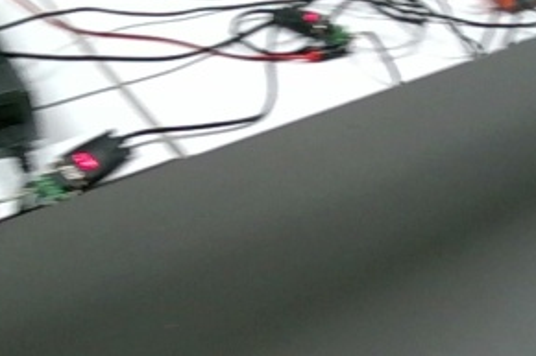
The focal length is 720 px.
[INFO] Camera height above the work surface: 407 mm.
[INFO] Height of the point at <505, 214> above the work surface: 0 mm.
